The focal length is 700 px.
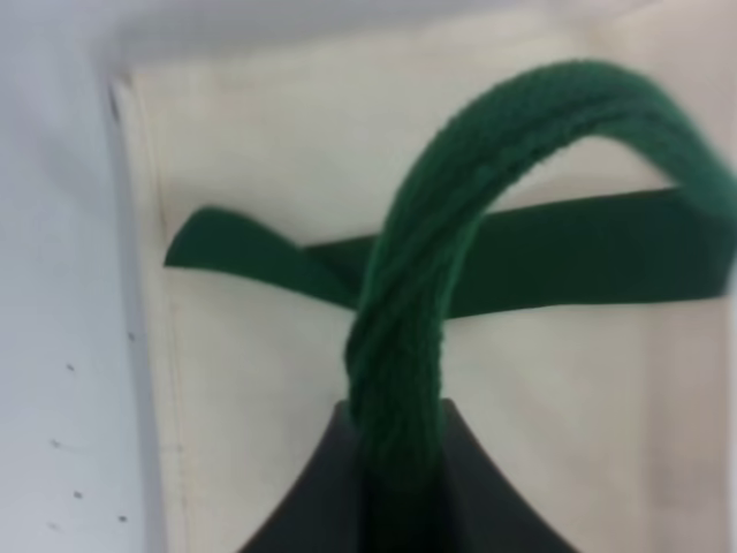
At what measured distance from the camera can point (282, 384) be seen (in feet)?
1.093

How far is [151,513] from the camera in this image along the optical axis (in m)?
0.344

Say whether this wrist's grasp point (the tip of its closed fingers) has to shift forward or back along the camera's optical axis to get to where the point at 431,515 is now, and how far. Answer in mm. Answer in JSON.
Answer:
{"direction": "back", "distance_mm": 25}

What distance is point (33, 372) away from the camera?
0.339 m

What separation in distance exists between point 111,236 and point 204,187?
0.050 meters

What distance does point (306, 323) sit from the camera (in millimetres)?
330

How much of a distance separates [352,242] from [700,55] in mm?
182

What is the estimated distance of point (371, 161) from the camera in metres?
0.327

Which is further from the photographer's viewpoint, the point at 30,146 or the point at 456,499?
the point at 30,146

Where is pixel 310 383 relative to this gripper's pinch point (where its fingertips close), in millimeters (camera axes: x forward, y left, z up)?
(208, 34, -18)

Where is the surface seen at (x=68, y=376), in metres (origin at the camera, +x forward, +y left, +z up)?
(0.339, 0.147, -0.046)

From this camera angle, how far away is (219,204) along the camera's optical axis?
13.14 inches

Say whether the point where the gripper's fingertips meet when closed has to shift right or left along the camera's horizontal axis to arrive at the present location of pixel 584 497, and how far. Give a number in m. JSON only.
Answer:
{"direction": "right", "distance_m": 0.094}

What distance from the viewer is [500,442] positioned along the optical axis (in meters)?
0.324

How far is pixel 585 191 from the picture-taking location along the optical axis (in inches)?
12.15

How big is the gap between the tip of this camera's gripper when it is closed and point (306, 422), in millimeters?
215

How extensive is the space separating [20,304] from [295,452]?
0.149 meters

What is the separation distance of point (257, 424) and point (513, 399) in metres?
0.122

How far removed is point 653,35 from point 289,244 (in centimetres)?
19.4

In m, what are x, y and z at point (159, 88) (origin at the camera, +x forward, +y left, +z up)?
(0.330, 0.101, 0.090)

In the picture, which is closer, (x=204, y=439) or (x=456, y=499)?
(x=456, y=499)

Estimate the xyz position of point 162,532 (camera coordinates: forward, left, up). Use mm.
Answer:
(345, 104, -123)

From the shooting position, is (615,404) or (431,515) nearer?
(431,515)

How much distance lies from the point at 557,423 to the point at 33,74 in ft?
0.962

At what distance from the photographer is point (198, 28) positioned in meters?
0.329
